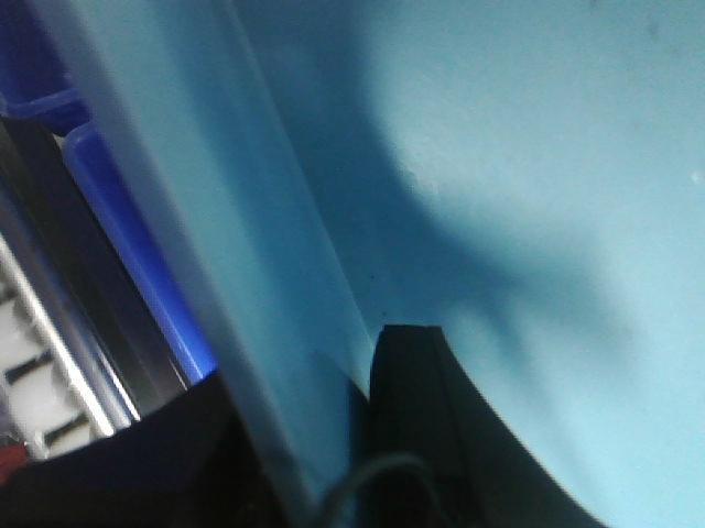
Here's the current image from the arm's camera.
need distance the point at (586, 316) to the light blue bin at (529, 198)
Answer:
0.035 meters
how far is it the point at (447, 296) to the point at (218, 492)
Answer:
Somewhere around 0.091 meters.
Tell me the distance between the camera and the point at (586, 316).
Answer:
It's about 0.139 meters away.
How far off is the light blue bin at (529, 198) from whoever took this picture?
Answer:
About 0.132 meters from the camera.
